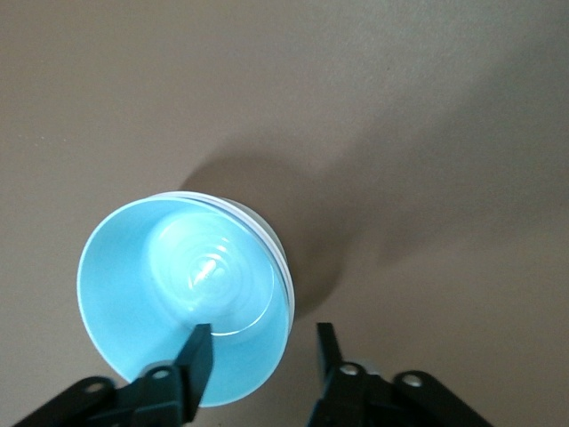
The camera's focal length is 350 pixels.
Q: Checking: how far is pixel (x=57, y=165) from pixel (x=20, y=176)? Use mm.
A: 32 mm
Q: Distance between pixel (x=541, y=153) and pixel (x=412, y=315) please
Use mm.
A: 116 mm
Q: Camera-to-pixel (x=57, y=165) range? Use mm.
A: 230 mm
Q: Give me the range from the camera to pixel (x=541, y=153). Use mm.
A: 182 mm
